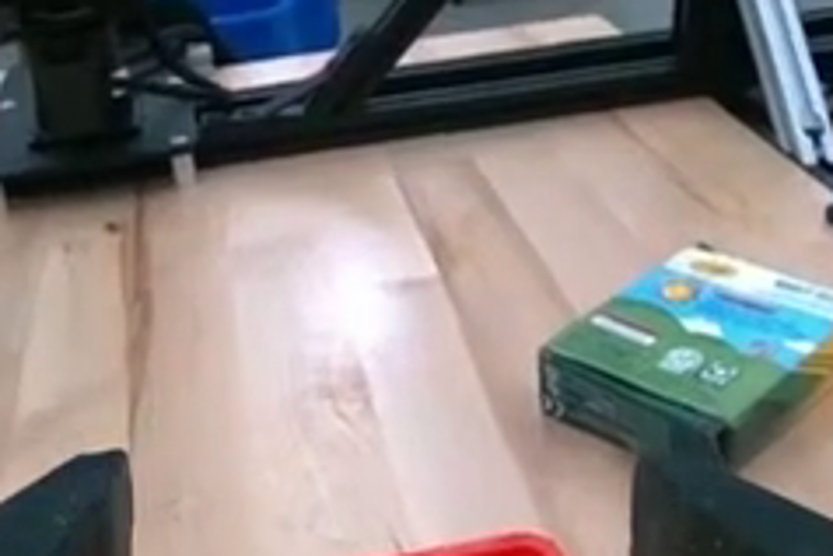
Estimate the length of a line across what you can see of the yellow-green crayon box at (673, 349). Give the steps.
Actual size ≈ 8.2 cm
Edges: (577, 319), (814, 394)
Size in the image = √((814 - 577)² + (394 - 319)²) = 249 px
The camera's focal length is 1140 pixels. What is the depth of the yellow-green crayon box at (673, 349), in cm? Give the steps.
Distance from the camera = focal length × actual size / size in the image = 1140 × 8.2 / 249 = 37.5 cm
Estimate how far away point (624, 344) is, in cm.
39.3
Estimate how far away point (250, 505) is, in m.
0.385
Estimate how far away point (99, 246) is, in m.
0.575
